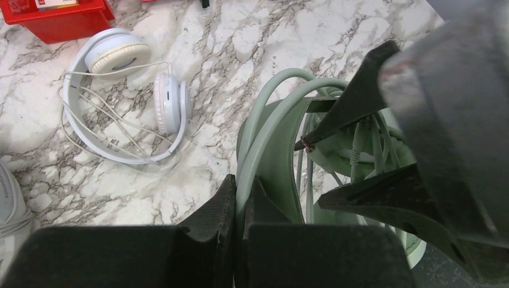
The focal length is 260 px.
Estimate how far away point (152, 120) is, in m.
0.432
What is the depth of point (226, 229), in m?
0.076
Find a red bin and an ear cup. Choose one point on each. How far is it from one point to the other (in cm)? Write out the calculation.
Red bin: at (69, 23), depth ≈ 37.7 cm
Ear cup: at (120, 51), depth ≈ 36.2 cm
Gap across the image ≈ 9.6 cm
Depth gap = 37.7 - 36.2 = 1.5 cm
Distance = √(gap across the image² + depth gap²) = √(9.6² + 1.5²) = 9.7 cm
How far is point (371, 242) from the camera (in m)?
0.033
